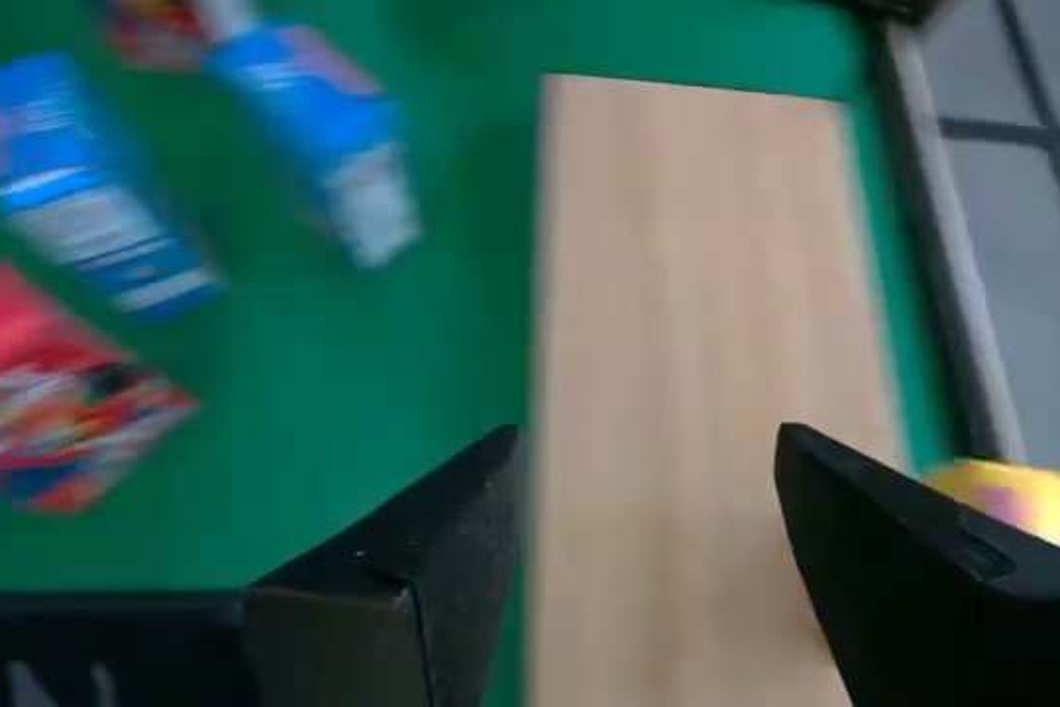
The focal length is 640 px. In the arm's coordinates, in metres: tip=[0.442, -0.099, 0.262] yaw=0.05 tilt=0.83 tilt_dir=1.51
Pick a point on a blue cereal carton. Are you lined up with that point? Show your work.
Blue cereal carton: at (69, 193)
Where the gripper would land, going straight down: (574, 590)
Offset right in the image ≈ -0.216 m
Offset up in the image ≈ 0.140 m
Image right, in the arm's axes = (cos(yaw), sin(yaw)) = (cos(0.05), sin(0.05)) = (0.999, 0.050)
Image up, in the arm's axes = (-sin(yaw), cos(yaw)) = (-0.050, 0.999)
Move = offset right × image right + offset up × image up = -0.216 × (0.999, 0.050) + 0.140 × (-0.050, 0.999) = (-0.223, 0.129) m
Goal = tip + move = (0.442, -0.099) + (-0.223, 0.129) = (0.219, 0.030) m
Length of the move = √((-0.223)² + 0.129²) = 0.258 m
Lined up (within 0.02 m)? 0.258 ≥ 0.02, so no
